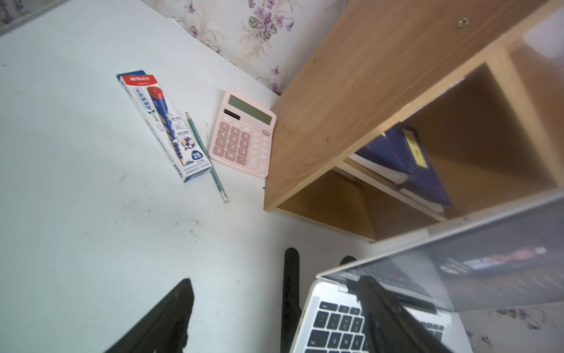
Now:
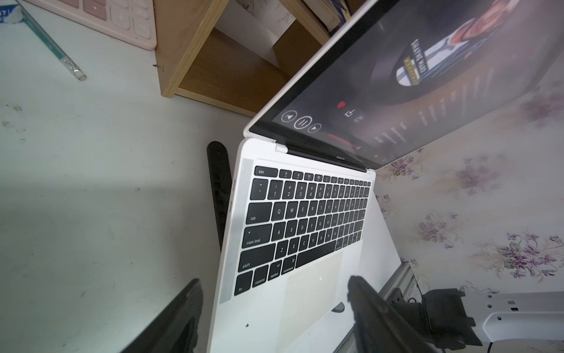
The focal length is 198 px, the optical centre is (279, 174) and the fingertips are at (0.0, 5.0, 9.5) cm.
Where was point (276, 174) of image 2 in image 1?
[336, 309]
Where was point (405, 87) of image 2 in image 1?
[454, 274]
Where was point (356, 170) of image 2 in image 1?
[424, 311]
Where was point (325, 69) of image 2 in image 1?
[377, 261]
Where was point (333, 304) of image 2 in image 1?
out of view
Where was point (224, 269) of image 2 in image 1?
out of view
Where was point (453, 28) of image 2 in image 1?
[483, 256]
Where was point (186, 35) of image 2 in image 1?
[289, 183]
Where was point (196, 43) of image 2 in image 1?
[294, 191]
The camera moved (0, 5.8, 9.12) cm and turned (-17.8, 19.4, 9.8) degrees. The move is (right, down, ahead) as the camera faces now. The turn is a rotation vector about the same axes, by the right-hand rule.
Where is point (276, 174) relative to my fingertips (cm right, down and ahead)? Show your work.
Match in image 1: (336, 309)
Lens distortion: small, but non-square pixels can throw off triangulation
Depth ≈ 17.0 cm
Right of the camera = (x - centre x) * depth / focal length = (276 - 279) * 17.0 / 198 = -0.3 cm
Down from the camera = (y - centre y) * depth / focal length = (174 - 174) * 17.0 / 198 = 0.0 cm
Offset = (right, down, depth) - fingertips = (-0.3, 0.0, 17.0) - (0.0, 5.0, 9.5) = (-0.3, -5.0, 7.5) cm
Between the fingers? no
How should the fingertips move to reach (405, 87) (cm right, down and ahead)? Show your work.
Match in image 1: (454, 274)
Lens distortion: small, but non-square pixels can throw off triangulation
Depth ≈ 15.5 cm
Right of the camera ≈ 9.9 cm
Down from the camera ≈ -6.3 cm
Offset = (right, down, depth) - fingertips = (9.9, -6.3, 15.5) - (0.0, 5.0, 9.5) = (9.9, -11.3, 6.0) cm
Between the fingers? no
